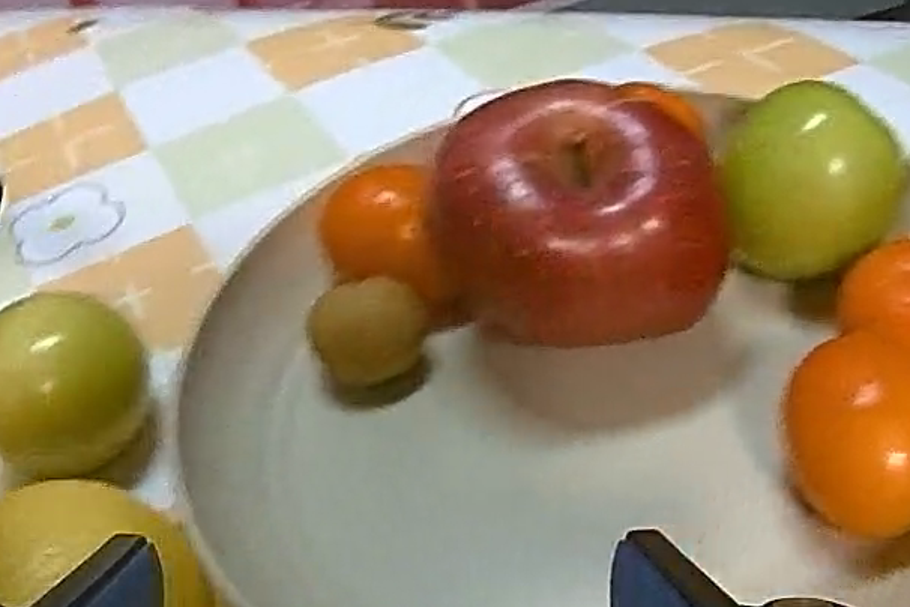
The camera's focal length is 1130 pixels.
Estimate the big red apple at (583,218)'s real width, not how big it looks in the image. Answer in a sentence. To grasp the big red apple at (583,218), the gripper must open about 2.5 in.
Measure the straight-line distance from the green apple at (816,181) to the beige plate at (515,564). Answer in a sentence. Going straight from the green apple at (816,181) to the beige plate covers 4.4 in.
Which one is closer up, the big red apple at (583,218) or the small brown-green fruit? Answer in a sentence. Between the big red apple at (583,218) and the small brown-green fruit, the one that comes first in depth is the big red apple.
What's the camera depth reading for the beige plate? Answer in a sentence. The distance from the camera to the beige plate is 9.1 in.
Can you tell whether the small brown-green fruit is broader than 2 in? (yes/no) No
